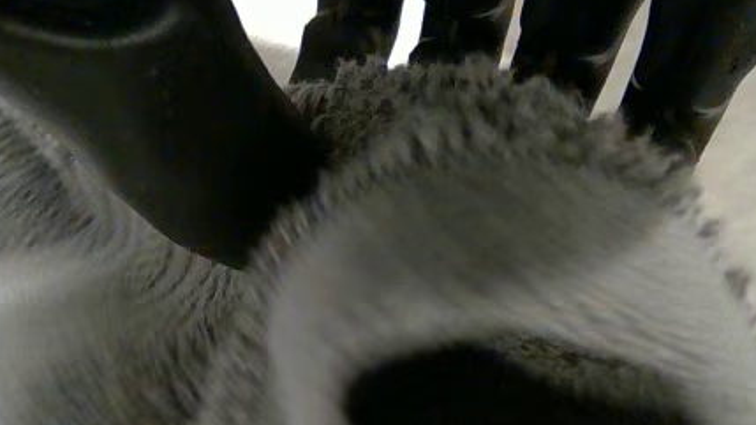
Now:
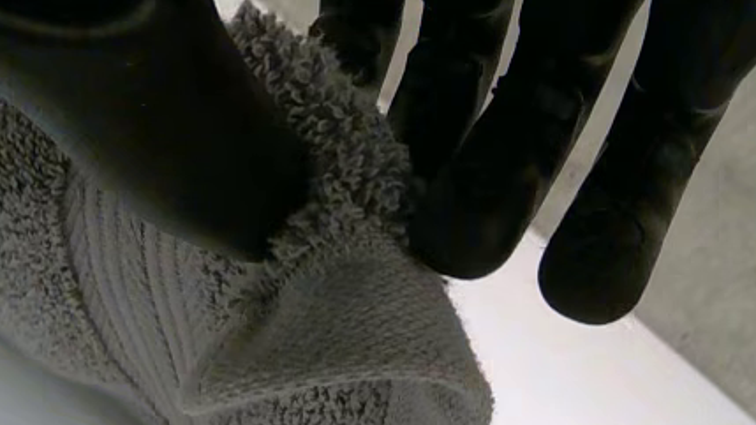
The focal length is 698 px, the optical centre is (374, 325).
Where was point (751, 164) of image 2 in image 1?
out of view
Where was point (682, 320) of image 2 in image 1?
out of view
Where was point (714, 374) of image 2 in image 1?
out of view
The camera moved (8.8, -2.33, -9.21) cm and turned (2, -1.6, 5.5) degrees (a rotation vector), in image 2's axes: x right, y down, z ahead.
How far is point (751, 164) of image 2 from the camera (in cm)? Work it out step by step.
Same point in image 1: out of view, so can't triangulate
Estimated depth: about 60.1 cm
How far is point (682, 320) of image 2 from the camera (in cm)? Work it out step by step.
Same point in image 1: out of view, so can't triangulate
Estimated depth: about 66.7 cm
